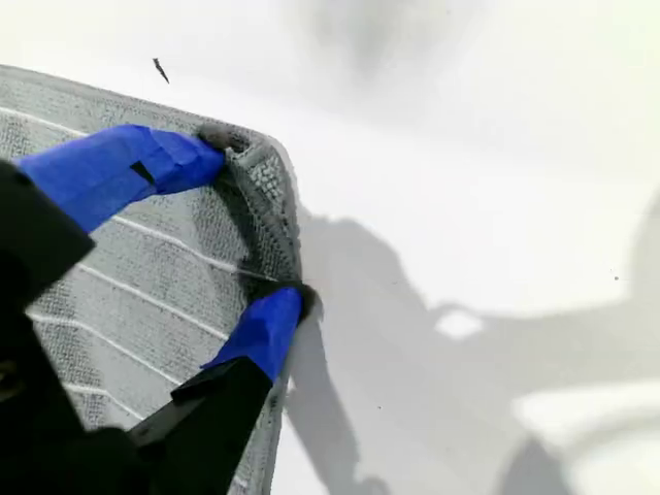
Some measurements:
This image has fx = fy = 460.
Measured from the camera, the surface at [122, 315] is 18.2 centimetres away.
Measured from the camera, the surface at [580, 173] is 9.8 centimetres away.
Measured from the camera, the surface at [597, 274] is 10.2 centimetres away.
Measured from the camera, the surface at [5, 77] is 16.8 centimetres away.
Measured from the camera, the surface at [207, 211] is 14.3 centimetres away.
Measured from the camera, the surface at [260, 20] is 12.3 centimetres away.
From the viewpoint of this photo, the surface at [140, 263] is 16.6 centimetres away.
